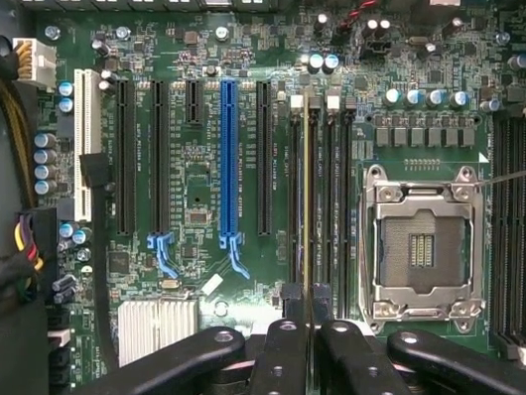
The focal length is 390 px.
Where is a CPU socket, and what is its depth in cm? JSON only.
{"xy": [422, 227], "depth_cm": 23.5}
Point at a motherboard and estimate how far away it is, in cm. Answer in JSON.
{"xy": [399, 133], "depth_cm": 23.1}
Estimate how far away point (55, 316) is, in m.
0.23
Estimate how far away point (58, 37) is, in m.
0.23
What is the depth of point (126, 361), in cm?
22.6
